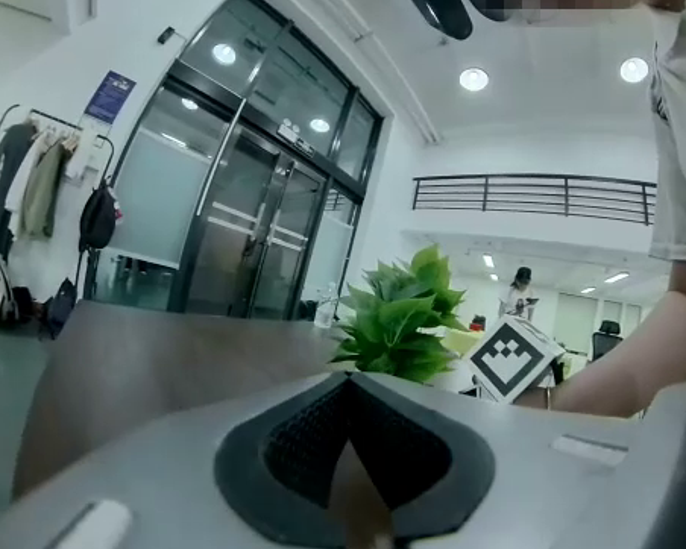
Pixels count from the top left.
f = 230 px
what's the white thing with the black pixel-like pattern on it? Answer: It's a white panel or box with a printed fiducial-style marker.
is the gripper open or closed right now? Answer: The dark gripper fingers look closed, with their tips meeting.
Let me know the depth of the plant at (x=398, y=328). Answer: 0.29 m
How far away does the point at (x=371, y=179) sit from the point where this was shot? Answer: 3.97 m
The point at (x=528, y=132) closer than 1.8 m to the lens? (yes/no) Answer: no
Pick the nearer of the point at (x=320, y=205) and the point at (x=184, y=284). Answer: the point at (x=184, y=284)
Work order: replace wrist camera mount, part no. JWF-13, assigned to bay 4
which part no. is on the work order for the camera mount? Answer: The part number is JWF-13.
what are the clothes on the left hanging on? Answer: They're hanging on a clothes rack by the wall.
